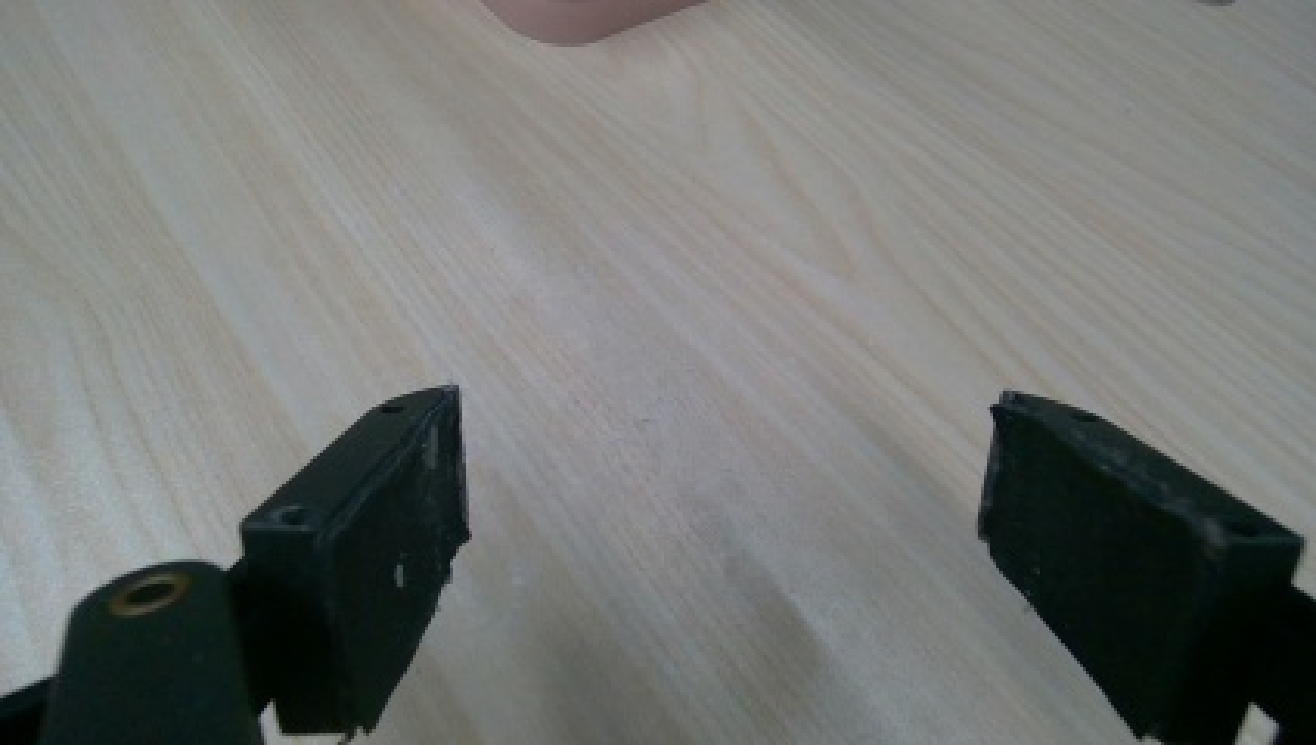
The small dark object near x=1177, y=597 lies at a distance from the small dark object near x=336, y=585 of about 10.2 centimetres.
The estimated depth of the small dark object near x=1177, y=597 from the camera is 8.1 centimetres.
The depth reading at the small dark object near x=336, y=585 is 8.1 centimetres.
